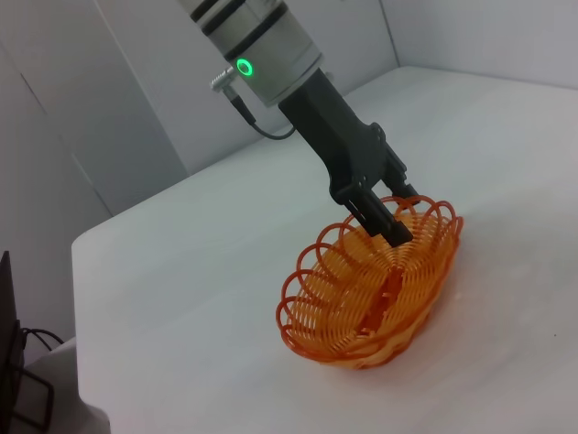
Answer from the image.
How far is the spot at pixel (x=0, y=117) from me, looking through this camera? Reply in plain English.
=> The camera is 104.1 cm from the spot at pixel (x=0, y=117).
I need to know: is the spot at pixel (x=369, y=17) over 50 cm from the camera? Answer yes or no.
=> yes
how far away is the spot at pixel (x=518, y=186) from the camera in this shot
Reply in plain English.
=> It's 48.1 cm away.
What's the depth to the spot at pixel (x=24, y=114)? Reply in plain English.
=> I'd estimate 105.3 cm.
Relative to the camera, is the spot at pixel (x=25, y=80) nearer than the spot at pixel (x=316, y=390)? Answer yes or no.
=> no
